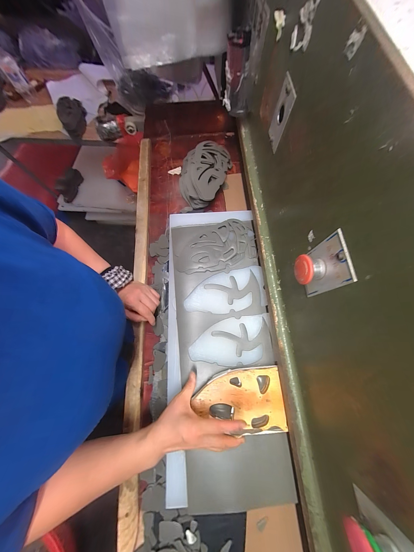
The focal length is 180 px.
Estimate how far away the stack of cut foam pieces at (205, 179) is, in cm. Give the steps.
Opposite edges: (223, 146), (186, 202)
Actual size ≈ 20.6 cm
Apparent size = sqrt((223 - 186)^2 + (202 - 146)^2) = 67 px
Depth = focal length * actual size / apparent size = 180 * 20.6 / 67 = 55.3 cm
